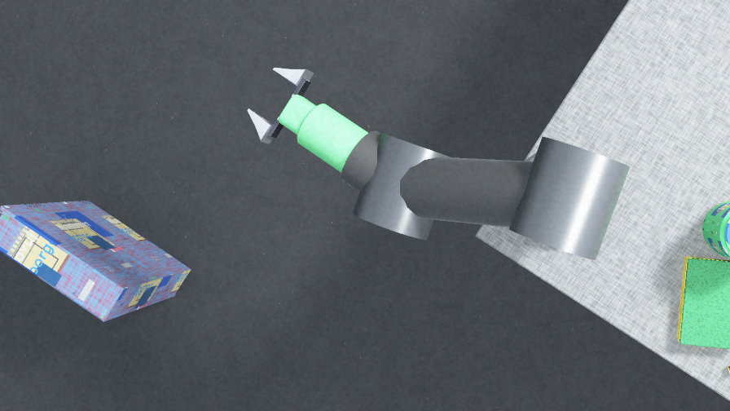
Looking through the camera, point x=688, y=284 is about 1.5 metres away.
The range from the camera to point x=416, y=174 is 1.4 metres.
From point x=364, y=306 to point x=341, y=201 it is 0.2 metres.
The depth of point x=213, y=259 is 2.5 metres.
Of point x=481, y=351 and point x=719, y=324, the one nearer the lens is point x=719, y=324.
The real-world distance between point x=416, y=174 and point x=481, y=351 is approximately 1.1 metres.
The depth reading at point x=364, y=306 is 2.4 metres.
